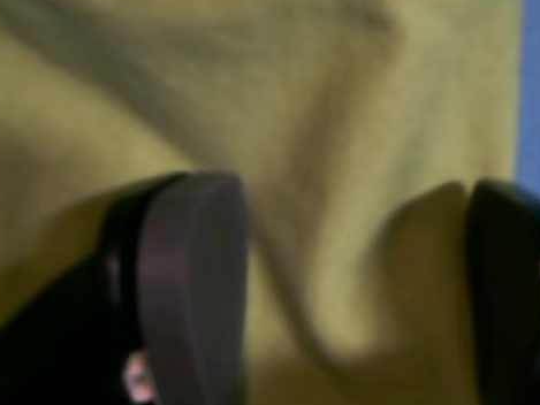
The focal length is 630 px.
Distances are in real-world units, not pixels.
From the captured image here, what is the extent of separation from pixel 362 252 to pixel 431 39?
0.123ft

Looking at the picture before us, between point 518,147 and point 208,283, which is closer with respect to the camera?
point 208,283

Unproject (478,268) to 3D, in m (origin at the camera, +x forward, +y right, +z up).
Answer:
(0.095, 0.033, -0.010)

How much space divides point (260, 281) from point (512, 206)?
0.137ft

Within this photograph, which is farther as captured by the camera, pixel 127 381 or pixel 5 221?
pixel 5 221

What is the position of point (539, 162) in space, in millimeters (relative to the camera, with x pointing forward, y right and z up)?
(111, 49, 7)

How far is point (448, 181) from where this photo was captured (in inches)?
3.94

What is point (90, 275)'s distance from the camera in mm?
91

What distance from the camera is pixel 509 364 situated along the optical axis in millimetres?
83

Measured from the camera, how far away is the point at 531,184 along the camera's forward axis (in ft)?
0.36

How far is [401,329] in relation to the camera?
0.10m

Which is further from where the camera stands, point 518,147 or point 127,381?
point 518,147

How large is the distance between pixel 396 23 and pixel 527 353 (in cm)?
5.7

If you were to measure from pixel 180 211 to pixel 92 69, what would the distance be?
0.122ft

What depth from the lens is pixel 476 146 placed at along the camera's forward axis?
0.10 m

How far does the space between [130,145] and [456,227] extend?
54 mm

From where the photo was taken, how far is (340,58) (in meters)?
0.10

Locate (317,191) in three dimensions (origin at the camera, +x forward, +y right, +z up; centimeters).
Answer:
(9.9, 0.8, 0.2)

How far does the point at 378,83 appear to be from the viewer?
100 millimetres

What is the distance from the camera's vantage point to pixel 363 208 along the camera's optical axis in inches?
3.88
